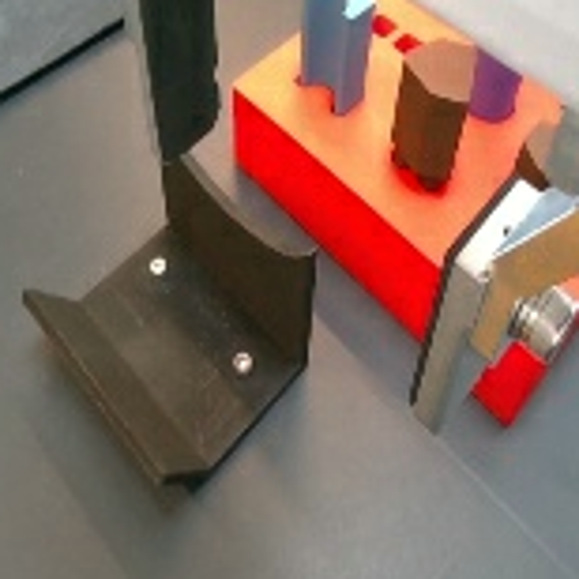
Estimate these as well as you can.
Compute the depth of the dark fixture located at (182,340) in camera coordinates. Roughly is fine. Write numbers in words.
Three hundred forty-two millimetres
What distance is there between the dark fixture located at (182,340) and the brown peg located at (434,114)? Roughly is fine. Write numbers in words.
One hundred sixty-eight millimetres
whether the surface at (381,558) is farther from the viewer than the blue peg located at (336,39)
Nope
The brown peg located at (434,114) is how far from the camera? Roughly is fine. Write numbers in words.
Three hundred sixteen millimetres
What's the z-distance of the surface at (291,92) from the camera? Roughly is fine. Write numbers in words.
Three hundred eighty-seven millimetres
